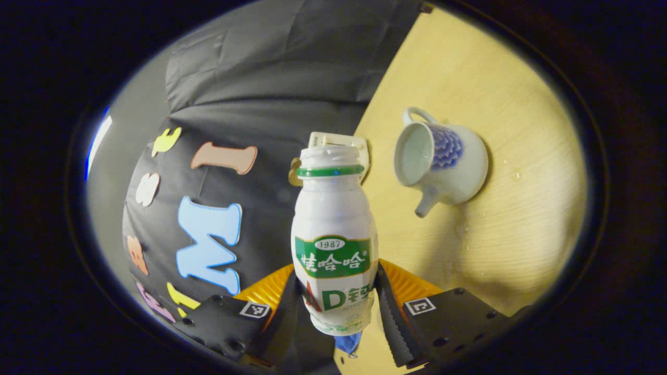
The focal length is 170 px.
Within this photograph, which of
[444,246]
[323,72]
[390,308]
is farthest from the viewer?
[323,72]

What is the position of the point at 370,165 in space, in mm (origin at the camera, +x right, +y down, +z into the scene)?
(81, -70, 400)

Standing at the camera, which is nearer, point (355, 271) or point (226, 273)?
point (355, 271)

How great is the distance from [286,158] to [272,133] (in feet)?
0.529

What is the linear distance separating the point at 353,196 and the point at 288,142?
2.045ft

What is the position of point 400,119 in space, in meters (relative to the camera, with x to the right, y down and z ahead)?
(0.115, -0.148, 0.267)

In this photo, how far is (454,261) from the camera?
0.108 meters

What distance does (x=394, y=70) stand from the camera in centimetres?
29.5

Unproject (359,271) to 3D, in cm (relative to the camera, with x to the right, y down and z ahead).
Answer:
(1.3, 5.2, 8.6)

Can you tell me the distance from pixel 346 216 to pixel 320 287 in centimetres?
5.2

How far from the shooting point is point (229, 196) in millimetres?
491

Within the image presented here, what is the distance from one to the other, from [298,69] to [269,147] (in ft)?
1.240

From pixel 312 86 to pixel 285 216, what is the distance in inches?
22.92

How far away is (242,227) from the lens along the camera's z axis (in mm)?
460

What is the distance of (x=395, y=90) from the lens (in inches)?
11.46

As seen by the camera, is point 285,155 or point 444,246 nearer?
point 444,246

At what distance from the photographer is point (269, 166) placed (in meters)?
0.575

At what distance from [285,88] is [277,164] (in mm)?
385

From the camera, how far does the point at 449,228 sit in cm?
12.9

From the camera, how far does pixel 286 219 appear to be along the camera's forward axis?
51.3cm

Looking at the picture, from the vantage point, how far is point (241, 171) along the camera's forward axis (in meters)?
0.547

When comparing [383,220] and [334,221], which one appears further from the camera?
[383,220]

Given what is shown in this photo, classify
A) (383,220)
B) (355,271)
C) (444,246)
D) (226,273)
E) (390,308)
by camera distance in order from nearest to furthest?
(390,308) → (355,271) → (444,246) → (383,220) → (226,273)
